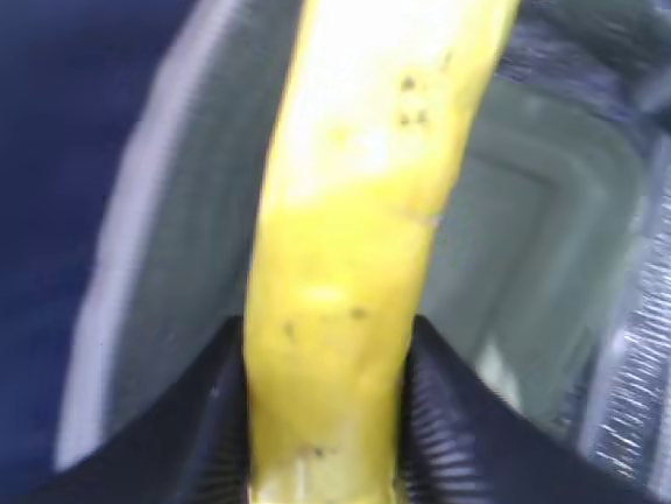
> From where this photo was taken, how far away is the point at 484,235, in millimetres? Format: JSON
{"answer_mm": 269}
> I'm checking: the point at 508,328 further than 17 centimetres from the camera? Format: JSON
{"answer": true}
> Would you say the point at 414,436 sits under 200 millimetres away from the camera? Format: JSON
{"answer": true}
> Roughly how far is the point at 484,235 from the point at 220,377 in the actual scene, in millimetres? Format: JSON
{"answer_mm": 201}
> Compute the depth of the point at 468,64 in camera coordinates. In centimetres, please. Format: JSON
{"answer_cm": 8}
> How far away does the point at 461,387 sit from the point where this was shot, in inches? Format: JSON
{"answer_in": 3}
